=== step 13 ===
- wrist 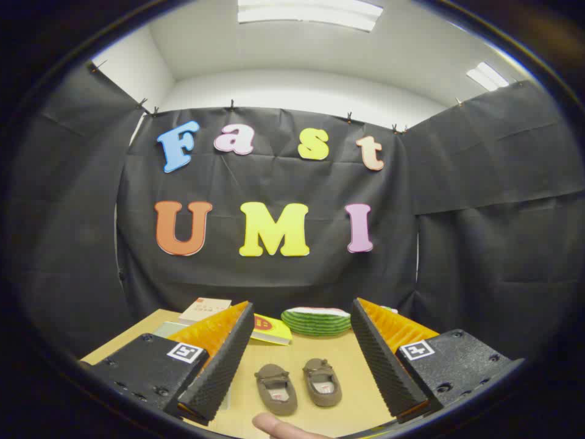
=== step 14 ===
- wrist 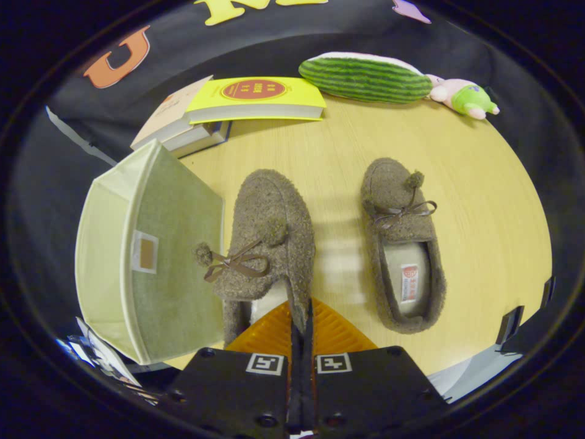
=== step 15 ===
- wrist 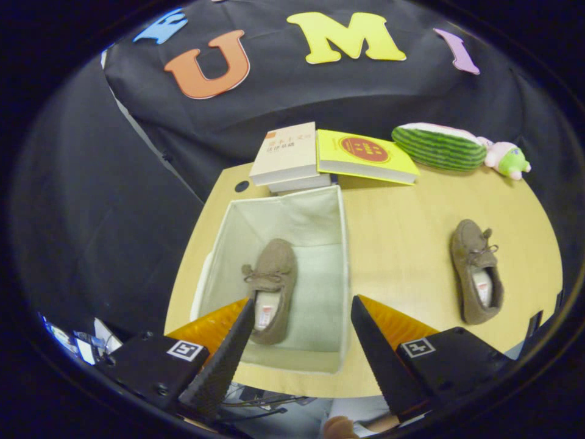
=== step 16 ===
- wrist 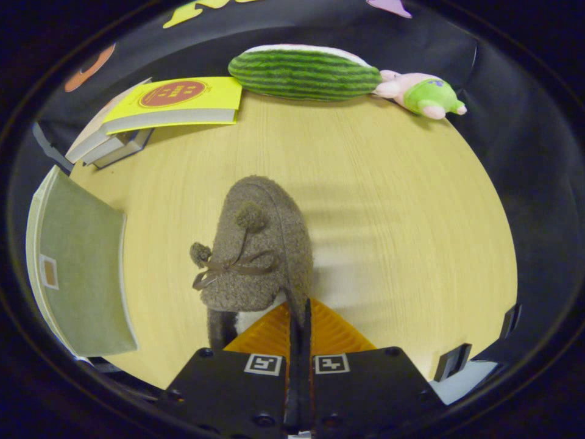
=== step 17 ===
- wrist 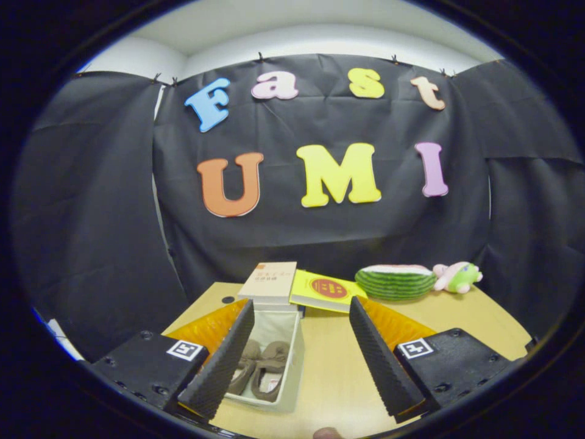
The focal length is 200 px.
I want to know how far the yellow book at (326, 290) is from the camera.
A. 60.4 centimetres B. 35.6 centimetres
A.
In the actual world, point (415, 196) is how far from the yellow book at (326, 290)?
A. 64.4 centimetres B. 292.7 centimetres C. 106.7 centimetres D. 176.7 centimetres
A.
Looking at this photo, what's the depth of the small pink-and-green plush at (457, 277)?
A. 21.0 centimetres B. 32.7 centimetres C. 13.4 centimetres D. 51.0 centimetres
D.
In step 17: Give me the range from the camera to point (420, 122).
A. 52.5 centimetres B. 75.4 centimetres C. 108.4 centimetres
B.
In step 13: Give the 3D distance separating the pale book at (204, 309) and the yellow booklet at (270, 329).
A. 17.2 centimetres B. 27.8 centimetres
B.
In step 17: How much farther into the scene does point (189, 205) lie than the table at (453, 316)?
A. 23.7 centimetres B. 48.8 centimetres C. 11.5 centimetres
B.
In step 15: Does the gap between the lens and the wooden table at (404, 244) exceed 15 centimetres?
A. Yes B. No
A.
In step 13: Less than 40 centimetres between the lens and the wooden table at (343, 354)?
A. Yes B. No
B.
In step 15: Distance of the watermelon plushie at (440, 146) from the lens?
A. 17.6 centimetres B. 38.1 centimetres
B.
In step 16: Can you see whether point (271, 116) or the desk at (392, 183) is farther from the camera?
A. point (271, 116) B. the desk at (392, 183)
A.
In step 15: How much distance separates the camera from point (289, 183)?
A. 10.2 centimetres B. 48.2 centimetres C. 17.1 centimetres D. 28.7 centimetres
B.
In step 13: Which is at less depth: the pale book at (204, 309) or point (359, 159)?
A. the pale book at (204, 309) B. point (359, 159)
A.
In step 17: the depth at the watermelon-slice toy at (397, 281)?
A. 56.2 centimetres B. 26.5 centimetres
A.
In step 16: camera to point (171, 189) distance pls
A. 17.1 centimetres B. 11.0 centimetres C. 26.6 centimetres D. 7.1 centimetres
C.
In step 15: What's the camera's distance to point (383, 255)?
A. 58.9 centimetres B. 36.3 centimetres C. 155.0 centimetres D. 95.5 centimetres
B.
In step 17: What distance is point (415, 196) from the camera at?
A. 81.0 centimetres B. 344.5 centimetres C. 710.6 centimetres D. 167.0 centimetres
A.
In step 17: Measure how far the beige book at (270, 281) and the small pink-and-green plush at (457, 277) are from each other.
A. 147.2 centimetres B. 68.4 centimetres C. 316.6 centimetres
B.
